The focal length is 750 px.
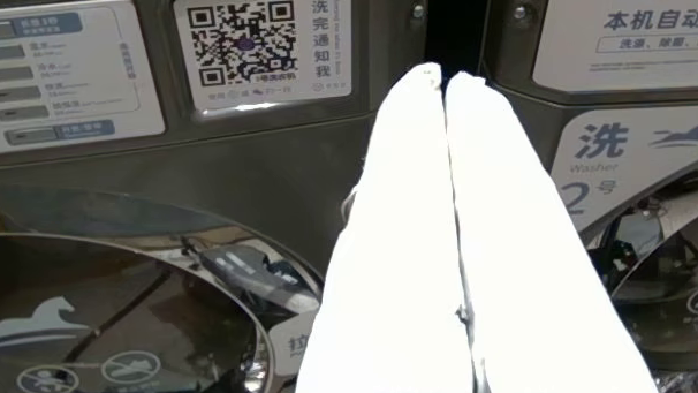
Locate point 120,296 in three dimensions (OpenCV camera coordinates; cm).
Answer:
(-19.0, 8.1, 63.5)

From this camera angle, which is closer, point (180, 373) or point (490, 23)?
point (490, 23)

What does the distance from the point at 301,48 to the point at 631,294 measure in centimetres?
45.2

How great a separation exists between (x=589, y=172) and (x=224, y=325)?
34.4cm

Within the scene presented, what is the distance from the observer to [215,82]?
1.519 feet

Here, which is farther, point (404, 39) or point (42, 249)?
point (42, 249)

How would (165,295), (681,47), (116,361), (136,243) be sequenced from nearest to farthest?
(681,47), (136,243), (165,295), (116,361)

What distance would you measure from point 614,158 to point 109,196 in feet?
1.205

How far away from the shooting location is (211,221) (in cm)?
56.8

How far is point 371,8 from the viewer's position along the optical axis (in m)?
0.443

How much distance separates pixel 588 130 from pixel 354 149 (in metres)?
0.168

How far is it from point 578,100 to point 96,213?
0.346m

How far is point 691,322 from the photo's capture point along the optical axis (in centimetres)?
79.1

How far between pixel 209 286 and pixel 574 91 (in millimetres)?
334

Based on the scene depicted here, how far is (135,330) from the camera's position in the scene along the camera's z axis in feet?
2.220

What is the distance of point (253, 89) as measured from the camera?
1.548ft

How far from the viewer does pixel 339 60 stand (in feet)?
1.526

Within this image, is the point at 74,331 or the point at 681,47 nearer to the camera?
the point at 681,47

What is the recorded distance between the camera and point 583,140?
1.778 ft

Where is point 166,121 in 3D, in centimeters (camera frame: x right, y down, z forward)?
(-11.5, -4.8, 47.5)

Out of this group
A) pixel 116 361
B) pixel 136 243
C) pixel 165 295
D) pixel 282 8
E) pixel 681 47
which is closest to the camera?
pixel 282 8

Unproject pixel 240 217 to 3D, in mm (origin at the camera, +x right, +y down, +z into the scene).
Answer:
(-82, 14, 568)

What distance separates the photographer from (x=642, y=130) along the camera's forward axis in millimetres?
539
